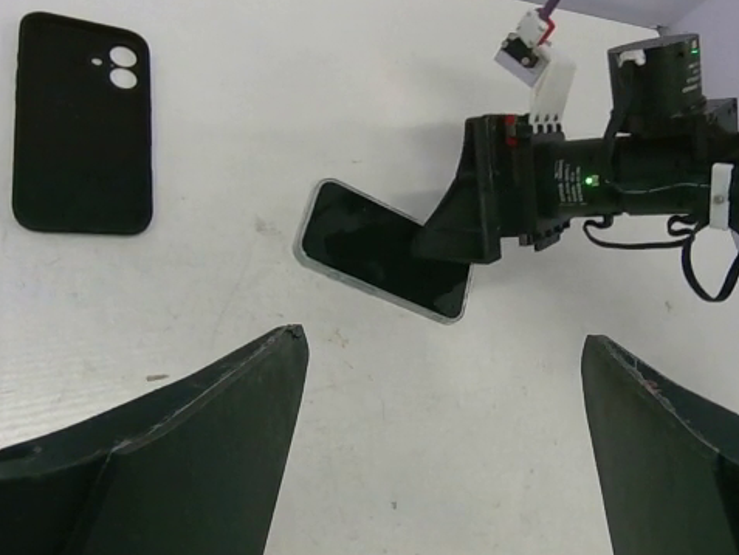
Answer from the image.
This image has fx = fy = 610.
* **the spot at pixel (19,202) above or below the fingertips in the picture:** above
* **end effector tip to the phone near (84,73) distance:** 15 in
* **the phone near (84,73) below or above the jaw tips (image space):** above
